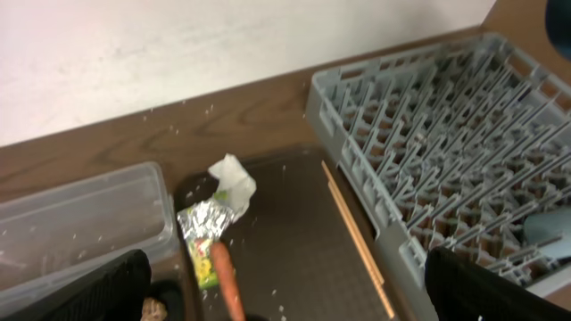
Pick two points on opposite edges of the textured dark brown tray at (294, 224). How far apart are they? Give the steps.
Physical span ≈ 19.7 cm
Edge pixels: (236, 272), (346, 228)
Span in pixels = sqrt((346 - 236)^2 + (272 - 228)^2) = 118 px
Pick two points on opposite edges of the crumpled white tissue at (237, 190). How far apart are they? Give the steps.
Physical span ≈ 10.2 cm
Edge pixels: (222, 160), (247, 208)
Span in pixels = sqrt((247 - 222)^2 + (208 - 160)^2) = 54 px
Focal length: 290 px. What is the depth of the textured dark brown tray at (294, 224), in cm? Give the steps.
Distance from the camera = focal length * physical span / span in pixels = 290 * 19.7 / 118 = 48.4 cm
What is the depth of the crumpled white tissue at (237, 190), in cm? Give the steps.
Distance from the camera = focal length * physical span / span in pixels = 290 * 10.2 / 54 = 54.8 cm
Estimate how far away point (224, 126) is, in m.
0.623
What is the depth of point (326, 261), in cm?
46.9
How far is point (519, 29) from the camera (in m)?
0.798
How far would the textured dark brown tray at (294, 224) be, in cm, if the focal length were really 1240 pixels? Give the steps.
Distance from the camera = focal length * physical span / span in pixels = 1240 * 19.7 / 118 = 207.0 cm
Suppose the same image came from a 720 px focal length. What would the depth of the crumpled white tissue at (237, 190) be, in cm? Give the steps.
Distance from the camera = focal length * physical span / span in pixels = 720 * 10.2 / 54 = 136.0 cm
